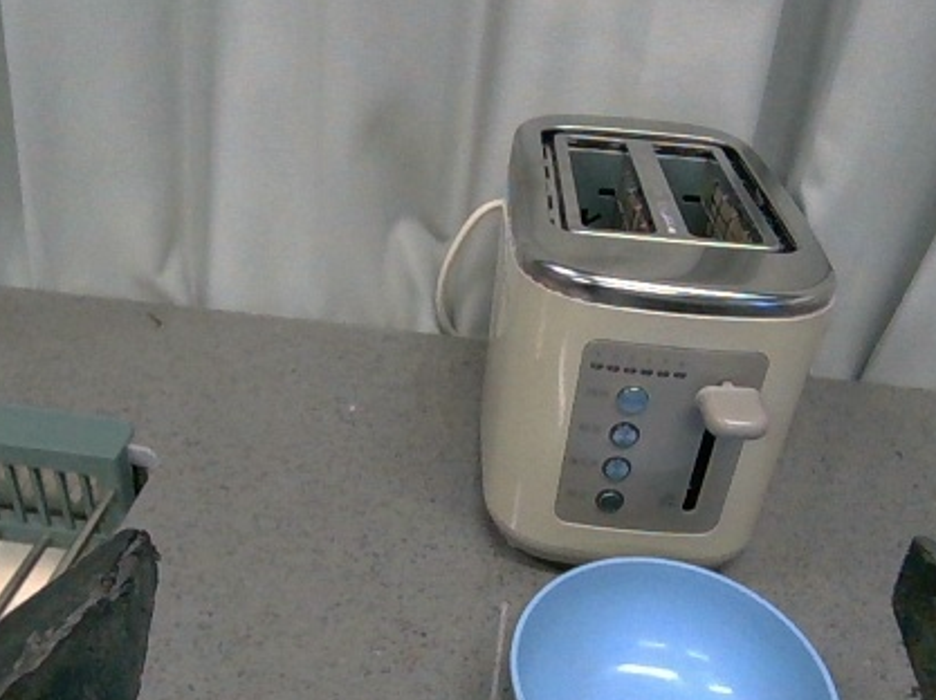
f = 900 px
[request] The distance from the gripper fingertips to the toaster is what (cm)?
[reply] Roughly 31.1 centimeters.
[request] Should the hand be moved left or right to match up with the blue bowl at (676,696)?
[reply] Right.
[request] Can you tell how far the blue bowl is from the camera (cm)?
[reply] Roughly 42.0 centimeters.
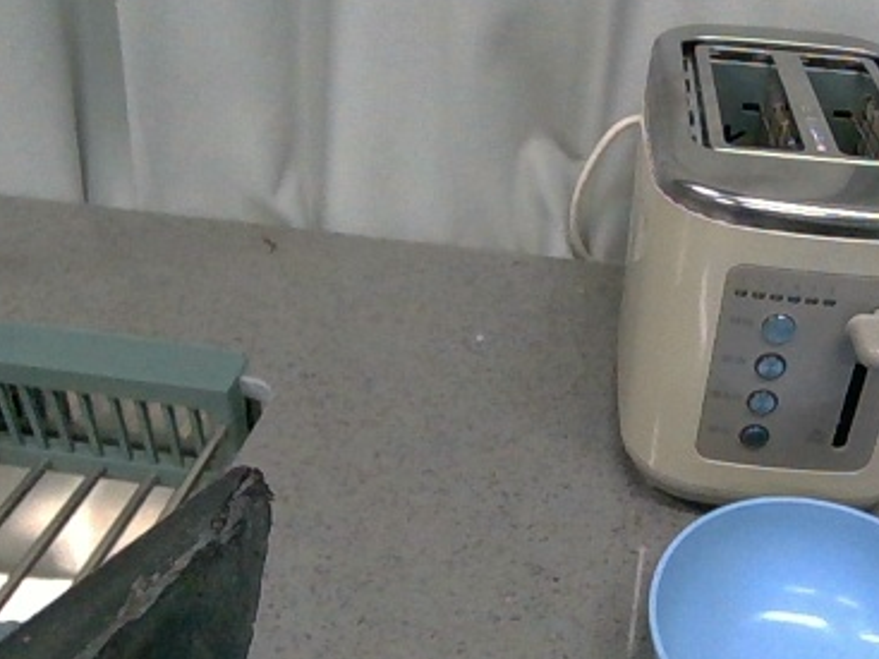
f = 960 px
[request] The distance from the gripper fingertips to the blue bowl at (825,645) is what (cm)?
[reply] Roughly 35.7 centimeters.
